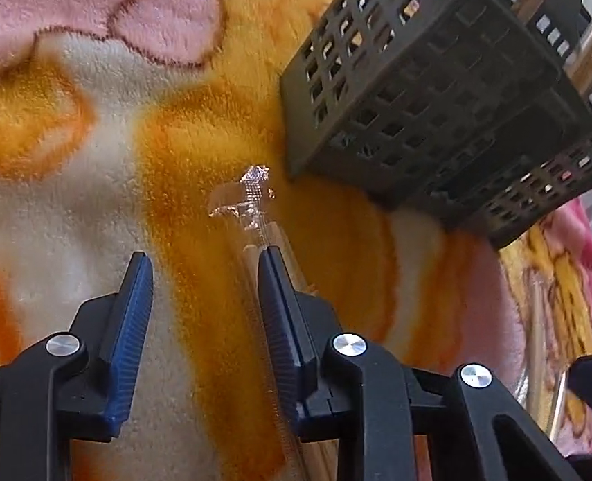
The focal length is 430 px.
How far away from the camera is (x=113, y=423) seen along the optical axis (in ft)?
0.204

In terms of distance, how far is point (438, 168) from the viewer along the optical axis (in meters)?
0.184

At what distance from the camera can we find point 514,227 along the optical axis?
248mm

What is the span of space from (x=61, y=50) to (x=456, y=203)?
200 mm

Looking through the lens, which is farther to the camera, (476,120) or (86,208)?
(476,120)

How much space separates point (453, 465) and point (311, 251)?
0.355ft

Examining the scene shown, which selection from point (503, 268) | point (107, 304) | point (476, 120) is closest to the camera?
point (107, 304)

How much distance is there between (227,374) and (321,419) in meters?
0.059

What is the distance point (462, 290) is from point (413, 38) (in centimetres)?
14.2

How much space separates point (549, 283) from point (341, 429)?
0.305 metres

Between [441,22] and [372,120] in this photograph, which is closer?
[441,22]

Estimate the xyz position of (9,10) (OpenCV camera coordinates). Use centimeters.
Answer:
(-11.2, -9.0, 12.4)

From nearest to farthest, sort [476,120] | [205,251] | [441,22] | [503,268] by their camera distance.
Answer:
[441,22], [205,251], [476,120], [503,268]

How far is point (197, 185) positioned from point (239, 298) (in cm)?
4.2

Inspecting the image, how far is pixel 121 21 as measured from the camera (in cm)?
15.6

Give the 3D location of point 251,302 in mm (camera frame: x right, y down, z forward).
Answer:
(-14, 20, 140)

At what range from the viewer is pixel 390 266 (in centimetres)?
19.0

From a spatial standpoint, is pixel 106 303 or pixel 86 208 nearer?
pixel 106 303

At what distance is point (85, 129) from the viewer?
4.98 inches

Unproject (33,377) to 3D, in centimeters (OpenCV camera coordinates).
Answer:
(-4.3, 2.6, 6.1)

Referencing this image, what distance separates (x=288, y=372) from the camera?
3.24 inches

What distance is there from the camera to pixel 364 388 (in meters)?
0.074

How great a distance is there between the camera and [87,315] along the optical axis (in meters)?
0.086
